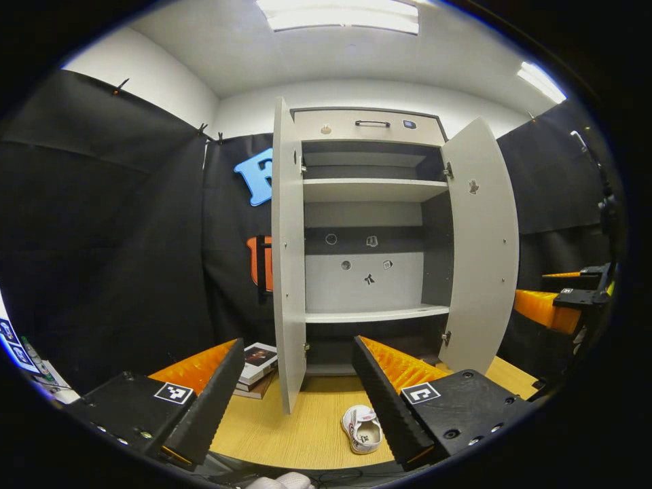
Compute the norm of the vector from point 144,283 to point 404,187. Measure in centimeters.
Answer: It comes to 100.2 cm.
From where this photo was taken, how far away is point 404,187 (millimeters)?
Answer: 631 mm from the camera.
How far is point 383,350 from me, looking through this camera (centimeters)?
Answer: Its depth is about 12.3 cm.
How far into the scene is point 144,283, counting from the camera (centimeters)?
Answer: Maybe 59.7 cm.
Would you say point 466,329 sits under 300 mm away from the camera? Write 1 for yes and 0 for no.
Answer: 0
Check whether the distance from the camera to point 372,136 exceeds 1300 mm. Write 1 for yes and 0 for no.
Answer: 0
